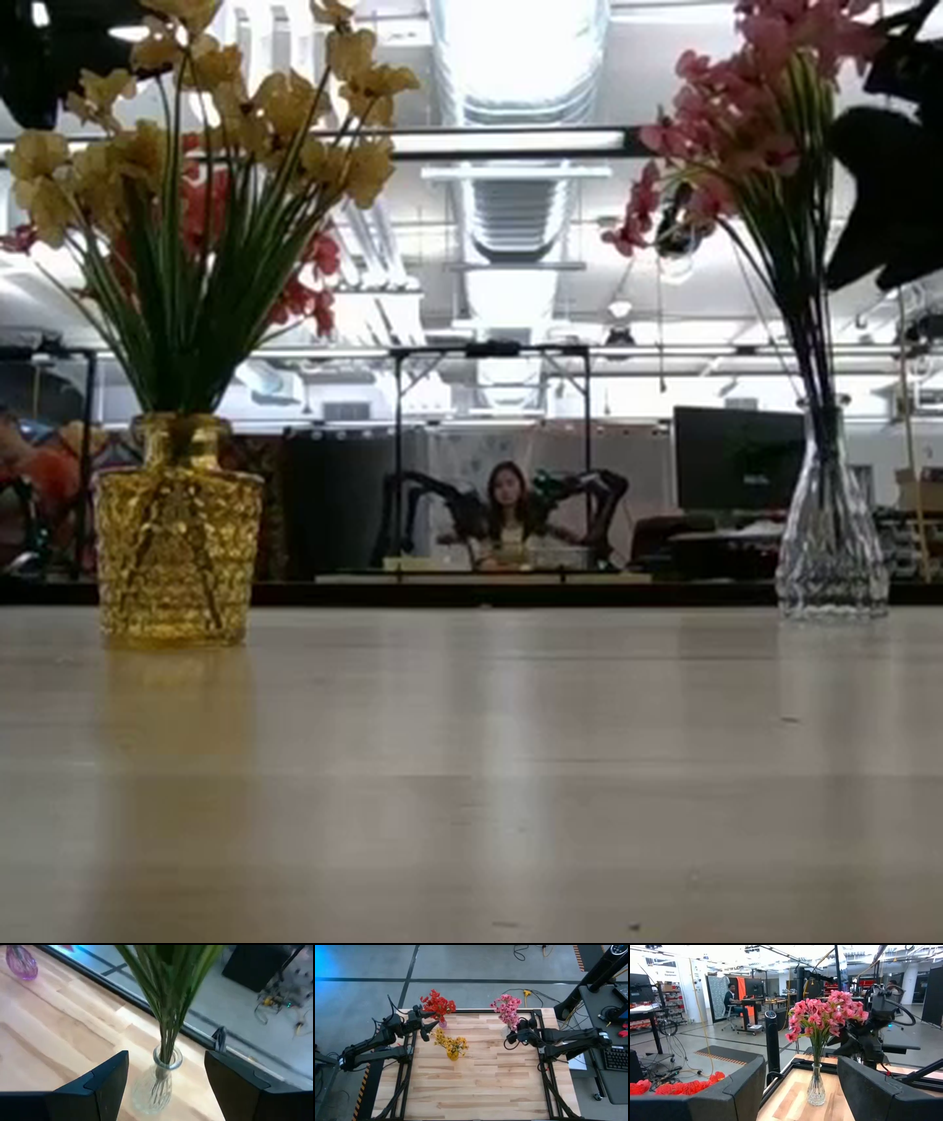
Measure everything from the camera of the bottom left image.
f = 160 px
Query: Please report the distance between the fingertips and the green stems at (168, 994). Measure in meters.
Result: It's 0.043 meters.
